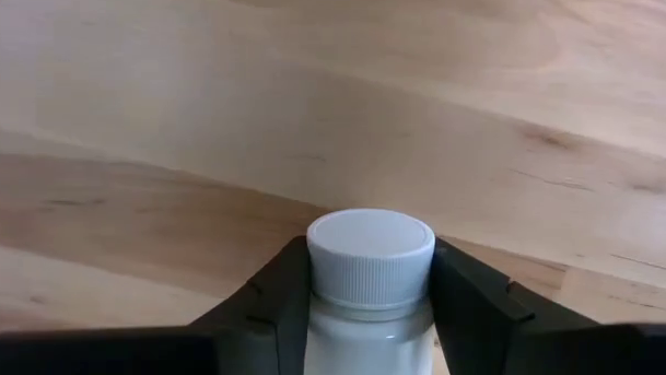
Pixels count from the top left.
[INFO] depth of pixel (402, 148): 11 centimeters
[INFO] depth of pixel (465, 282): 7 centimeters
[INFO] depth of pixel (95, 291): 13 centimeters
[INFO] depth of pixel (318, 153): 12 centimeters
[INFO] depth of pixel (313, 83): 11 centimeters
